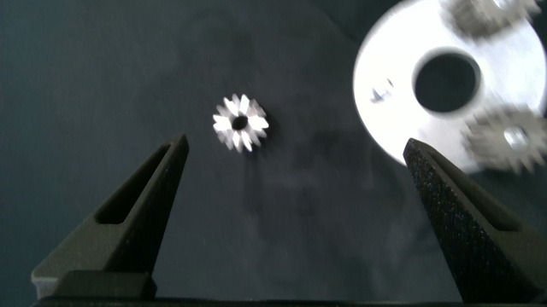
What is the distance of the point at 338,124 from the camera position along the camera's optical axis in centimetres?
22.8

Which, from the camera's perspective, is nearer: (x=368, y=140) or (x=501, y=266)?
(x=501, y=266)

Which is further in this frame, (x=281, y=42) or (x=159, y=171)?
(x=281, y=42)

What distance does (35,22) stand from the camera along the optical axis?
0.851 feet

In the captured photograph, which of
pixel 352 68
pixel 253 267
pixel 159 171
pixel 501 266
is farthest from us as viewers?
pixel 253 267

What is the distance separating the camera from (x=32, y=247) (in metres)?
0.273

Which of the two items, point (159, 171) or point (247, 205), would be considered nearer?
point (159, 171)

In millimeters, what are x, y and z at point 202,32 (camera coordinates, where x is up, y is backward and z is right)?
(104, -239, -61)

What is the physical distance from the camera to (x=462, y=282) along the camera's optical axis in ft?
0.278

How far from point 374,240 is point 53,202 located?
0.302 metres

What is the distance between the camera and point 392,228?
0.748 ft

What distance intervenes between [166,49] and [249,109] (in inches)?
3.96

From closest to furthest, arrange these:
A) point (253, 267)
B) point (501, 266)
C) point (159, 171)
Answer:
point (501, 266) → point (159, 171) → point (253, 267)

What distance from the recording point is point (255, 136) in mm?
214

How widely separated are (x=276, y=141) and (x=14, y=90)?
259mm

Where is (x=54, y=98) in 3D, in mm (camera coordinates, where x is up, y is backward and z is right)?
(52, -261, -208)

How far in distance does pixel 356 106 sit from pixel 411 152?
114 millimetres

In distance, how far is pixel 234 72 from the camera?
23.7cm

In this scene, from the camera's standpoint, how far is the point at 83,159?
0.260 meters

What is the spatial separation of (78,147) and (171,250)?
0.433 ft

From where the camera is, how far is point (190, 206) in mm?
250

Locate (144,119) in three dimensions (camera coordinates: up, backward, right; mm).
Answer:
(30, -250, -117)

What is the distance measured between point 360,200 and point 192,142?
15.2cm
